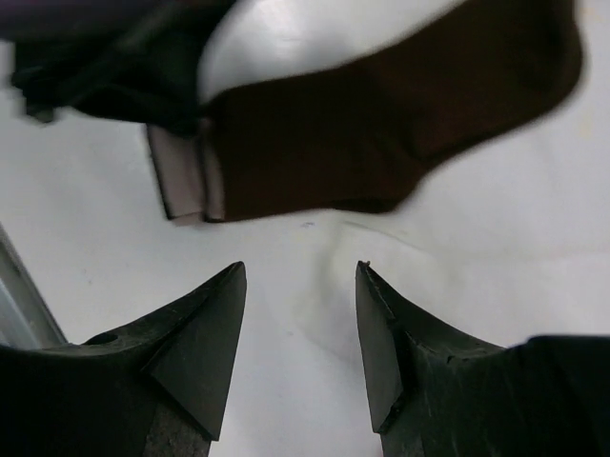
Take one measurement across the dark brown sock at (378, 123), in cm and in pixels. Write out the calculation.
Physical size ≈ 23.8 cm
Endpoints: (224, 182), (580, 48)
Apparent size = √((580 - 224)² + (182 - 48)²) = 380 px
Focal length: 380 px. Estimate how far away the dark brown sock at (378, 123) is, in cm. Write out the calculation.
Distance = focal length · physical size / apparent size = 380 · 23.8 / 380 = 23.8 cm
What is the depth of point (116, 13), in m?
0.115
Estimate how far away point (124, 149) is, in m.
0.237
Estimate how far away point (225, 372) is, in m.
0.117
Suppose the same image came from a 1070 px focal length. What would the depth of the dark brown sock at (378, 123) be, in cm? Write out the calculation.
Distance = focal length · physical size / apparent size = 1070 · 23.8 / 380 = 67.0 cm
